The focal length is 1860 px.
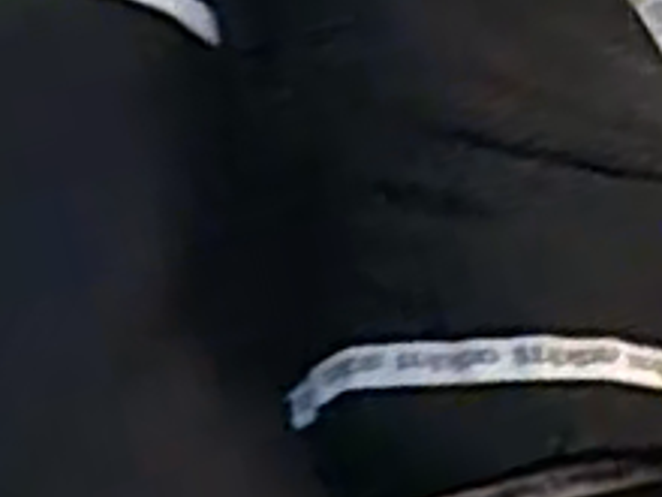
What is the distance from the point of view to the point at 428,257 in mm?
465

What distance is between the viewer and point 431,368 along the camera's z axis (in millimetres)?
421

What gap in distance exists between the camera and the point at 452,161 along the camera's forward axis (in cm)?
46.7

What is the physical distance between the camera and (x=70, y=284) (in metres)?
0.473

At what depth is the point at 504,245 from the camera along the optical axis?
46.3cm

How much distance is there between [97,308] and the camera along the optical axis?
0.469m

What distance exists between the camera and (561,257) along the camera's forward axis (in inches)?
18.14
